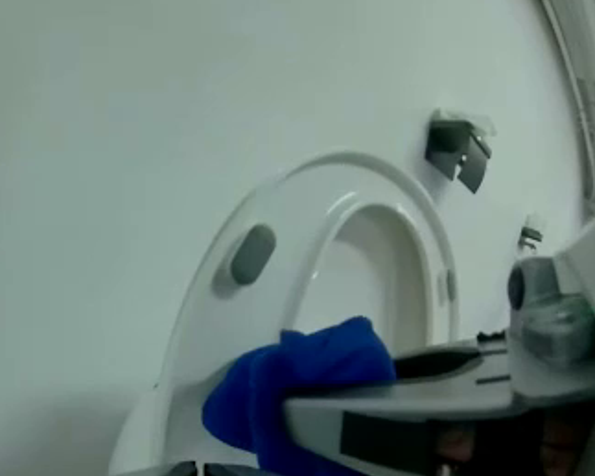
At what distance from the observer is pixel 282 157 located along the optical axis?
1.650 ft

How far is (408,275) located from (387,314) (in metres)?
0.046

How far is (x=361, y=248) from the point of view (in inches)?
10.23

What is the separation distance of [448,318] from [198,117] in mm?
431

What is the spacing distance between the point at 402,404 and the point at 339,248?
0.167m

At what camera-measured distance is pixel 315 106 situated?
0.530 meters

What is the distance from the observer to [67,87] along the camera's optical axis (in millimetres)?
289

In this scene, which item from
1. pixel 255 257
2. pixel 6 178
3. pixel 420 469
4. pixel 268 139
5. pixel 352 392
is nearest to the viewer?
pixel 420 469

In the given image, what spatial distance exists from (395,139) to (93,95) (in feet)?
1.927

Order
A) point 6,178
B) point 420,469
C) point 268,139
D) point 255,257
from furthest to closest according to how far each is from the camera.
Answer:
point 268,139 > point 6,178 > point 255,257 > point 420,469

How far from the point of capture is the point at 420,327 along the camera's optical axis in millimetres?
323

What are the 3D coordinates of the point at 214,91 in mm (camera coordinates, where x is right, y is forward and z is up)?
(-110, 418, 229)

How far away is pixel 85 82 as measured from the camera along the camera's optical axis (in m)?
0.304

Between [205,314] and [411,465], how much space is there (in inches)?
4.70

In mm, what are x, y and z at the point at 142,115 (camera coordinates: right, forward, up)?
(-199, 357, 186)

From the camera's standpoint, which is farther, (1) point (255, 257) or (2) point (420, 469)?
(1) point (255, 257)

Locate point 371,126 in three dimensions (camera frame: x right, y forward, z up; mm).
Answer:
(156, 617, 230)

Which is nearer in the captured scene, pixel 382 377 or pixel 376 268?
pixel 382 377

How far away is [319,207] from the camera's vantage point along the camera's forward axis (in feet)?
0.700

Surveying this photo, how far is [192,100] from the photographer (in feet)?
1.308

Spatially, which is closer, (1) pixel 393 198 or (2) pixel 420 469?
(2) pixel 420 469

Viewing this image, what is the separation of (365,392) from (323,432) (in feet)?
0.074

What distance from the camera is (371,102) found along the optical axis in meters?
0.610
